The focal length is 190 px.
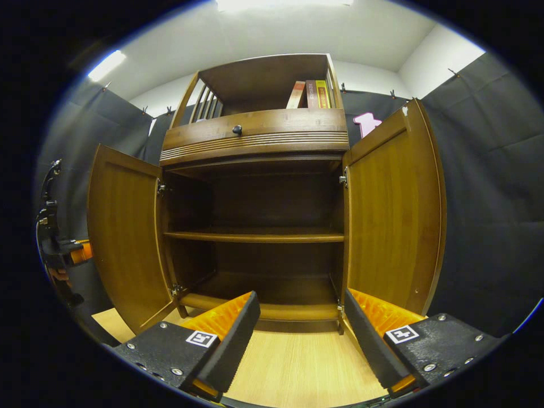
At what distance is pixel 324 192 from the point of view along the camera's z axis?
0.784 meters

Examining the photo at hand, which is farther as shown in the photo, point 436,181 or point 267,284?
point 267,284

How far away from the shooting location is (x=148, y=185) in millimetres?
467

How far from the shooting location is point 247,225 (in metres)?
0.837

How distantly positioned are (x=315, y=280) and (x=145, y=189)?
78.6 centimetres

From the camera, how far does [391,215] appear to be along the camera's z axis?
0.693 feet

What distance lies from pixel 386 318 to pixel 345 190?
36.2 cm

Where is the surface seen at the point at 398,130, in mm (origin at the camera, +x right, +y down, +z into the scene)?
(158, -110, 173)

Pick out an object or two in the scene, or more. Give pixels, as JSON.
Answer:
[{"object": "wooden floor", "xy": [298, 368]}]

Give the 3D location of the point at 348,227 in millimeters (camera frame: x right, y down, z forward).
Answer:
(174, 61, 380)

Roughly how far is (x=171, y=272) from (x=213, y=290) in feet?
0.674

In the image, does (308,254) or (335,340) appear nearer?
(335,340)

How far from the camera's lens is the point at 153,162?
1.147 meters

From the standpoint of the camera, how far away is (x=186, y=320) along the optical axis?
49.8 centimetres

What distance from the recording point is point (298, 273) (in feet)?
2.603

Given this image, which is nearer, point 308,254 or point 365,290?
point 365,290

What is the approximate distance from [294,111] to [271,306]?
2.286ft

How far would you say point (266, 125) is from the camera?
45.9 cm
